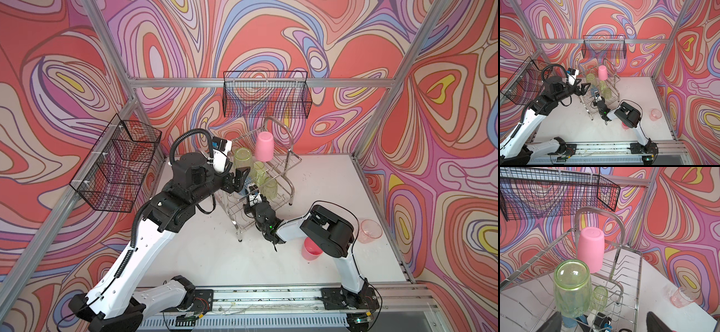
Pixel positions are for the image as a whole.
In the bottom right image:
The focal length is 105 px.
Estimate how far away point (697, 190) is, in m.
0.52
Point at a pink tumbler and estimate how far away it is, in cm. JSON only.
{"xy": [590, 249], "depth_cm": 25.6}
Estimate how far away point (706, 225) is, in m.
0.53
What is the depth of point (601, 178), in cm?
46.0
